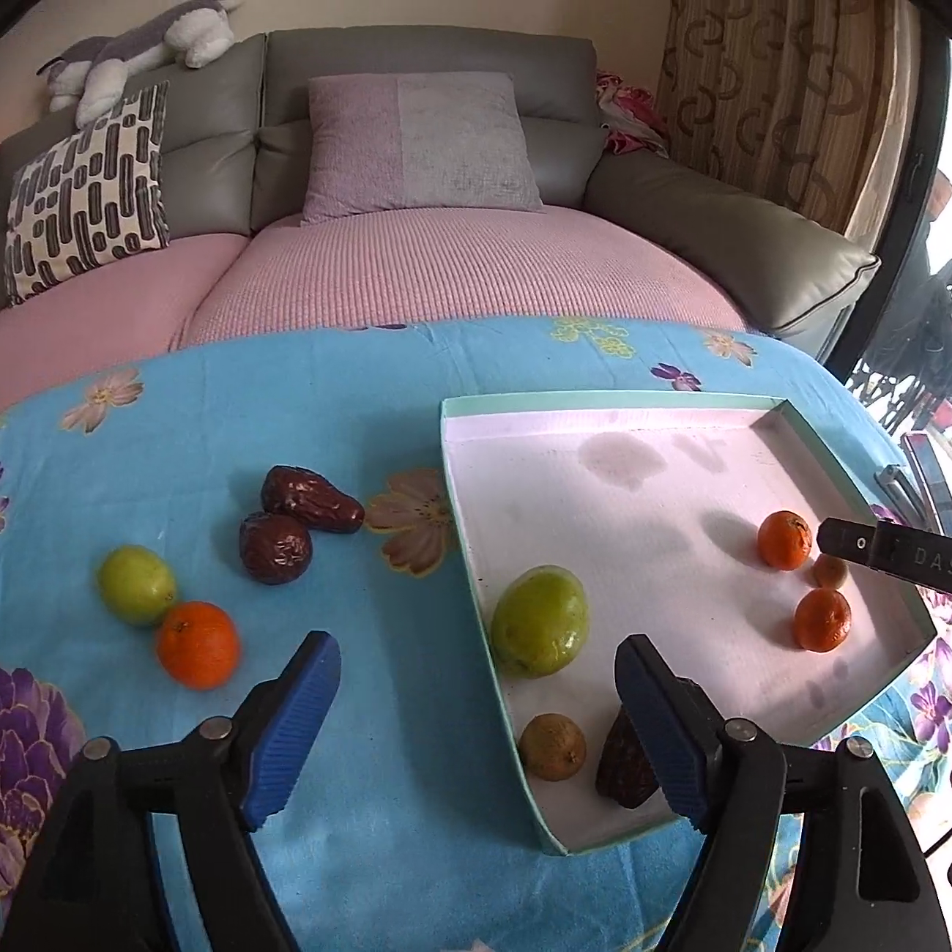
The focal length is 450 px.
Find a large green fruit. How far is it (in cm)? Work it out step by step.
Pixel: (540, 616)
Opposite edges: (491, 621), (588, 621)
Size in the image = 588 - 491 = 97 px
True size: about 3.8 cm
Distance from the camera = focal length * true size / size in the image = 450 * 3.8 / 97 = 17.6 cm
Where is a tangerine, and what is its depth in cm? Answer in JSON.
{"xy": [199, 649], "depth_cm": 15.2}
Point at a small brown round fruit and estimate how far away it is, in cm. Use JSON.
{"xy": [553, 748], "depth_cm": 14.5}
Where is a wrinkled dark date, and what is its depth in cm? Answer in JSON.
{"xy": [292, 491], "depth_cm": 20.8}
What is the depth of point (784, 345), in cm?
45.4
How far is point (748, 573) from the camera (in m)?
0.225
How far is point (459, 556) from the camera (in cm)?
22.3
